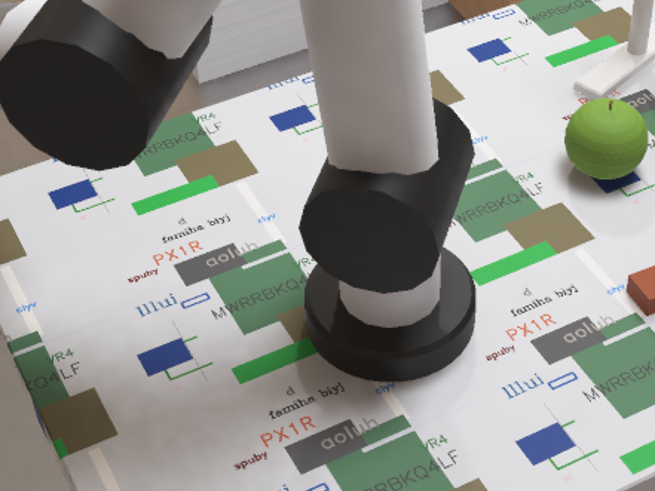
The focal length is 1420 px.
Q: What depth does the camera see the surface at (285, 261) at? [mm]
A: 1194
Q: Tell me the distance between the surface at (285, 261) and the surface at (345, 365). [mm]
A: 135
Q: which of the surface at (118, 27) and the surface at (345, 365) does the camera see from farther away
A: surface at (345, 365)
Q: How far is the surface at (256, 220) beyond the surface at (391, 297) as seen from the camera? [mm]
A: 164
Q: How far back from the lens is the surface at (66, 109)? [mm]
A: 891
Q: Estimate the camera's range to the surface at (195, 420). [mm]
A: 1079
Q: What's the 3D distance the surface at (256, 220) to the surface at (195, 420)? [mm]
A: 219
